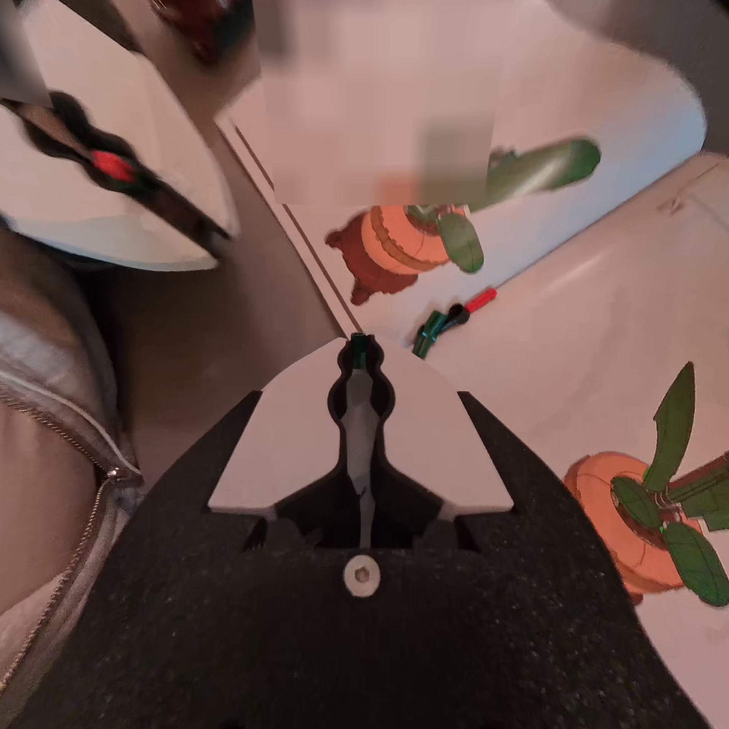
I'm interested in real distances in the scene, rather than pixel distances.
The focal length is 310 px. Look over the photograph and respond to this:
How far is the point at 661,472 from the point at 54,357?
296mm

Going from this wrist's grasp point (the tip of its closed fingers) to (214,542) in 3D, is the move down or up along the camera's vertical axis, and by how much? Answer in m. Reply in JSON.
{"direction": "down", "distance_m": 0.044}

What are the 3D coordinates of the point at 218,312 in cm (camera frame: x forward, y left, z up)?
(19.2, 9.1, 3.3)

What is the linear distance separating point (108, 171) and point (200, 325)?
127mm

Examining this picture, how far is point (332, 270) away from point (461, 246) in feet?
0.23

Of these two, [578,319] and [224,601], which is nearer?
[224,601]

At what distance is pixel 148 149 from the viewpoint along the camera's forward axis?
84 mm

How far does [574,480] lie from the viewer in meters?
0.14

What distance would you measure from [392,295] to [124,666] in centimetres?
15.2

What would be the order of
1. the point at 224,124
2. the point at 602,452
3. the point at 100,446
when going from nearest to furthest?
1. the point at 602,452
2. the point at 100,446
3. the point at 224,124

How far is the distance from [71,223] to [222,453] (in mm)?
78

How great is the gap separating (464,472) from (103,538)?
0.20m

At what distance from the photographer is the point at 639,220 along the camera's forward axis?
0.451 ft

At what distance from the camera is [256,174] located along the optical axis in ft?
0.63

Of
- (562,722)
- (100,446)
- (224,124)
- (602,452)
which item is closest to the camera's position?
(562,722)

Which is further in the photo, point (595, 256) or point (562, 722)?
point (595, 256)

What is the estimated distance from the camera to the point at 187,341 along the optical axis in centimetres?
19.6

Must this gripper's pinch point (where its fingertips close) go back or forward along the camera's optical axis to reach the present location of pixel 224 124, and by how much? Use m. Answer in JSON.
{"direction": "forward", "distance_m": 0.059}

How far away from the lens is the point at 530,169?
144mm

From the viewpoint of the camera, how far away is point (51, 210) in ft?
0.28

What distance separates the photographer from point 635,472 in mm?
132

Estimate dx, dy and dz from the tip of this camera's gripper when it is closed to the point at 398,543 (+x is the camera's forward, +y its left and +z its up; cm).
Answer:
(1.0, -1.9, -10.0)

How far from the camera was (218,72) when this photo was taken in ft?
0.68

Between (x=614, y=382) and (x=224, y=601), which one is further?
(x=614, y=382)

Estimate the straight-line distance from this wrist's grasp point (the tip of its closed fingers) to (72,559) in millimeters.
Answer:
177

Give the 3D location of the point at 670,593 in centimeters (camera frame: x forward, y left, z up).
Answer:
(12.4, -12.5, -9.3)

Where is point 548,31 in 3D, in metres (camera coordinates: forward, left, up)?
(0.155, -0.093, 0.169)
